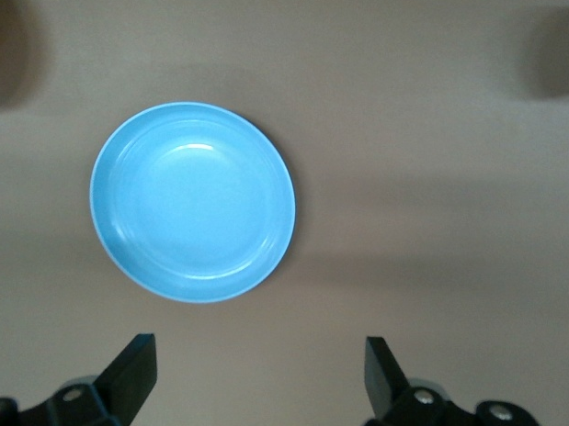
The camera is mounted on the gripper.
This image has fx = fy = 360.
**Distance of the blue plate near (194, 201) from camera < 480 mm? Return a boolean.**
true

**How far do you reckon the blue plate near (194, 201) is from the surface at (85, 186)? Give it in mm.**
about 116 mm

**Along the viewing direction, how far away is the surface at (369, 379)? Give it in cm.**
about 14.1 cm

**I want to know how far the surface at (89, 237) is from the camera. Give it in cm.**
about 38.0 cm

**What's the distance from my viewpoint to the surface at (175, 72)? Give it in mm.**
about 336 mm

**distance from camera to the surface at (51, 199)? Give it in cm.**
about 37.1 cm

